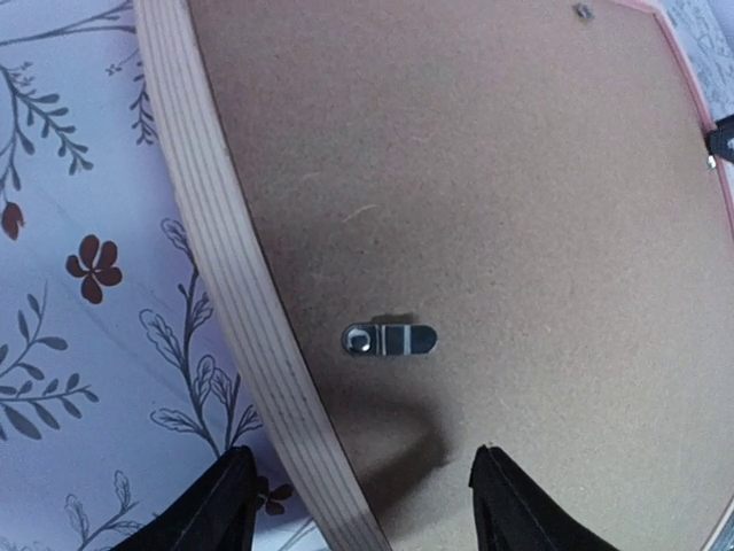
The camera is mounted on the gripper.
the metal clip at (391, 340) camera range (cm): 9.9
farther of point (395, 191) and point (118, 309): point (395, 191)
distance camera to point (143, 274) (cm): 9.1
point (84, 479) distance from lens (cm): 7.9
